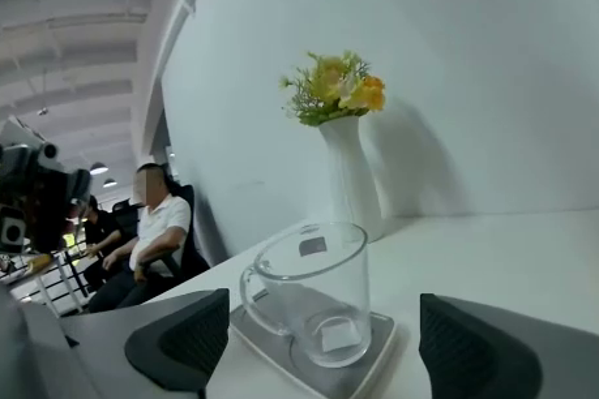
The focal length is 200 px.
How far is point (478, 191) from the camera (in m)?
0.33
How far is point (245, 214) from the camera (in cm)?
91.9
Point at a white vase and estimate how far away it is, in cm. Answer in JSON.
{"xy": [355, 205], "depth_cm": 35.3}
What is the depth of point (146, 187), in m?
0.95
